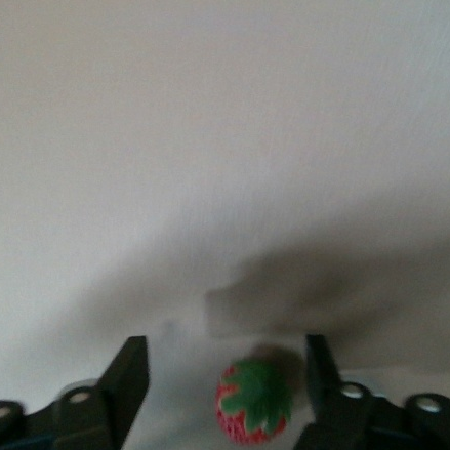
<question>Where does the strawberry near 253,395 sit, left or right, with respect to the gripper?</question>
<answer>Right.</answer>
